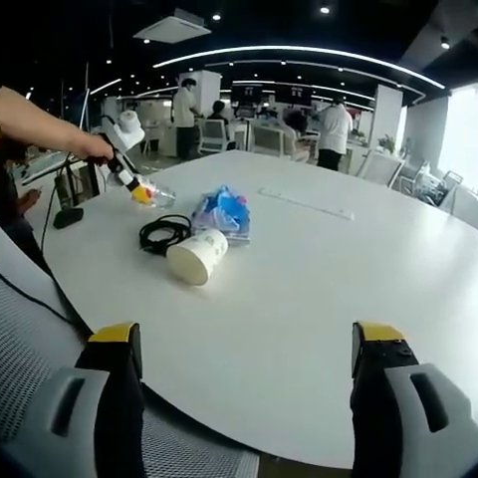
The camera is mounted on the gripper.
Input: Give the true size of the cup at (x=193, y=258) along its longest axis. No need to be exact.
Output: 10 centimeters.
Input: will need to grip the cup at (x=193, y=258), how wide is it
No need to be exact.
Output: 7 centimeters.
